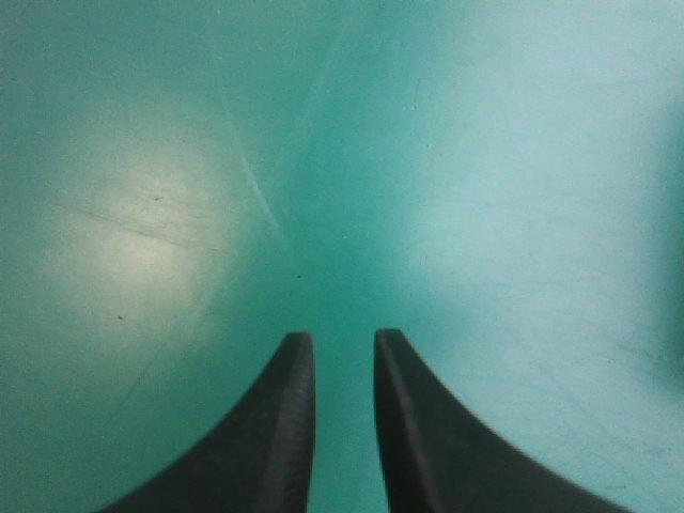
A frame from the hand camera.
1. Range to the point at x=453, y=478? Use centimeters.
I'd estimate 6.4 cm.
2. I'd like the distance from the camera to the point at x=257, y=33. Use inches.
Its depth is about 7.7 in.
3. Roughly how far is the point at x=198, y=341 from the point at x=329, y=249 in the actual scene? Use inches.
Approximately 2.3 in.
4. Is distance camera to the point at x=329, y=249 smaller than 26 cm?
yep
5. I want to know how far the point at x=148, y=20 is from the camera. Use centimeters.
Around 19.7 cm.
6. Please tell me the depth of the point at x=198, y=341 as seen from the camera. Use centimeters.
About 19.5 cm.
